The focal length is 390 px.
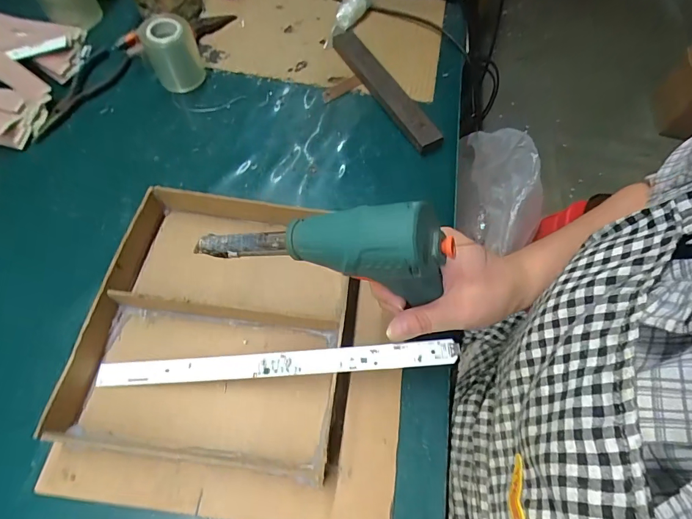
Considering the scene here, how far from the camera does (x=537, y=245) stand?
1.111 feet

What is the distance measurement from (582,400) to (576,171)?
1.51 m

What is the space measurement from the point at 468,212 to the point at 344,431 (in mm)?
649

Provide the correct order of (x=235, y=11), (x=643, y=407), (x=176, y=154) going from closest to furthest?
(x=643, y=407)
(x=176, y=154)
(x=235, y=11)

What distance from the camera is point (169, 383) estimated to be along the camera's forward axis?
31.5cm

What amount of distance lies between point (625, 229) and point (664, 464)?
0.14m

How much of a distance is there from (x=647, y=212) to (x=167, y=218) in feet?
1.29

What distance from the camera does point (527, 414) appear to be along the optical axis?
222mm

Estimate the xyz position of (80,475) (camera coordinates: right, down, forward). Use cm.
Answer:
(-19.6, 15.9, 29.1)

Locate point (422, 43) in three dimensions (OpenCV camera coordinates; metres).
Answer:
(0.117, -0.327, 0.598)

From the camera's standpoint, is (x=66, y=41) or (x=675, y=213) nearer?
(x=675, y=213)

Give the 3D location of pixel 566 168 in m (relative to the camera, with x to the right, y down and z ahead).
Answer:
(0.811, -0.334, 1.453)

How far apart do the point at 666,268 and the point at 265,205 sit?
29.8cm

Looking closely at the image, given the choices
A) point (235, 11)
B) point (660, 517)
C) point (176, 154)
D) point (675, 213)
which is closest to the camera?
point (660, 517)

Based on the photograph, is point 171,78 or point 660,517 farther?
point 171,78

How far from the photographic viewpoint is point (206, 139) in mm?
456

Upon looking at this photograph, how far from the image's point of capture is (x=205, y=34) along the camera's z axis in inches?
21.40

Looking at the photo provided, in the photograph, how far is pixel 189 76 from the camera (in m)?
0.49

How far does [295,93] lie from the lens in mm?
494

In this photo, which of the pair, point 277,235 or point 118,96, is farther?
point 118,96

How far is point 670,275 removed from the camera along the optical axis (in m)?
0.19

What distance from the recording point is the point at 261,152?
44.7cm

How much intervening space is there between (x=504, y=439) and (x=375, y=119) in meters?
0.36
